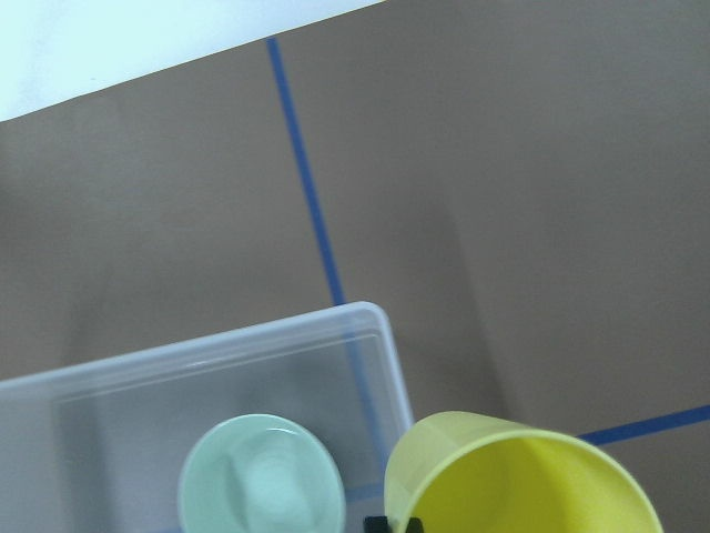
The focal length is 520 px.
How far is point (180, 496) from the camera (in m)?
0.394
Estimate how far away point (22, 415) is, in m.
0.447
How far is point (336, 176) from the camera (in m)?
0.441
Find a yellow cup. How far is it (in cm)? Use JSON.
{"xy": [445, 461], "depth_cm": 17.3}
